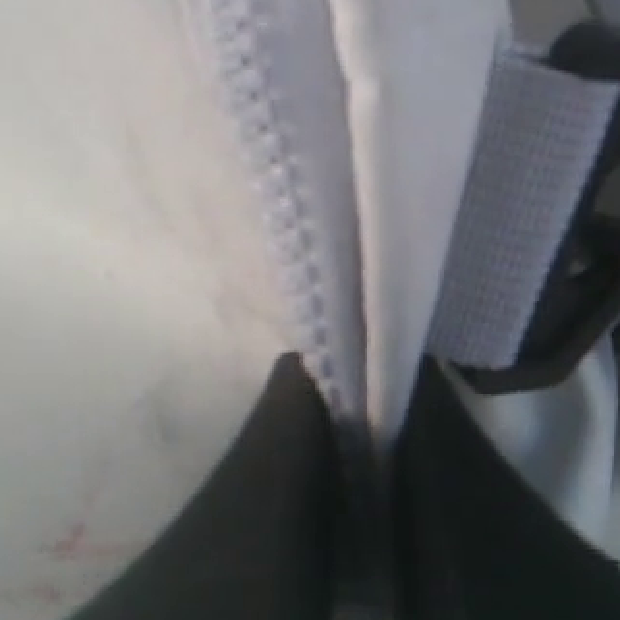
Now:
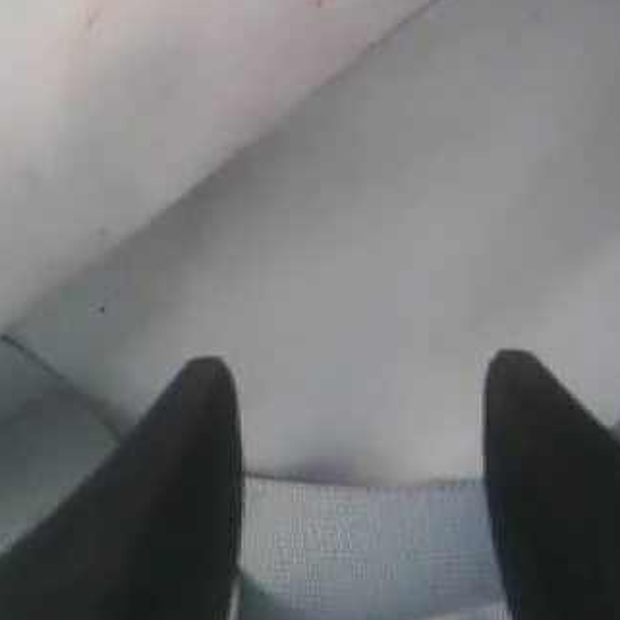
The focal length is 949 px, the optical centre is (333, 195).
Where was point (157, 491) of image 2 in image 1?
on the gripper
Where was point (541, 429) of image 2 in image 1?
on the gripper
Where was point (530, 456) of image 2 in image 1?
on the gripper
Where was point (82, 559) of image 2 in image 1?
on the gripper
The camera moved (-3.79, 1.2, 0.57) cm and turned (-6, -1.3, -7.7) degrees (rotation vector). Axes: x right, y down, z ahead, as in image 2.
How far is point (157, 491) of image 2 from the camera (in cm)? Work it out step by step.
Match in image 1: it moves with the camera, so can't triangulate
Depth: about 8.8 cm
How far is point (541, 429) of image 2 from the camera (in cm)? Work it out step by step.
Match in image 1: it moves with the camera, so can't triangulate
Depth: about 9.7 cm
